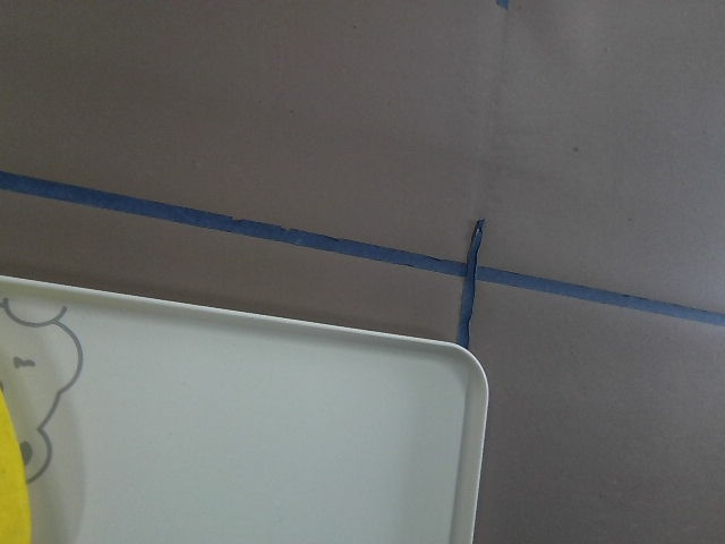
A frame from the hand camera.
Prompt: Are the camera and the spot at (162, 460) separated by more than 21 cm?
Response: Yes

